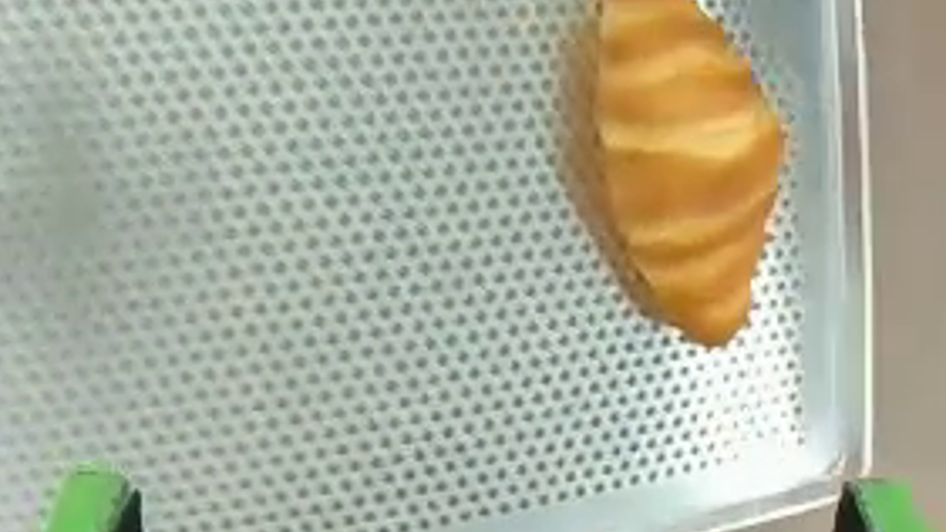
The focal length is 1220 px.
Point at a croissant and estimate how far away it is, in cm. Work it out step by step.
Location: (688, 129)
Endpoints: (600, 159), (782, 159)
Apparent size = 782 - 600 = 182 px
Actual size ≈ 6.6 cm
Depth = focal length * actual size / apparent size = 1220 * 6.6 / 182 = 44.2 cm
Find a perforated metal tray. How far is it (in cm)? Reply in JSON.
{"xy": [180, 79], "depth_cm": 40.4}
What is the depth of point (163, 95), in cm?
40.2
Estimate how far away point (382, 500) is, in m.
0.44
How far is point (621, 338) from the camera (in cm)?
46.8
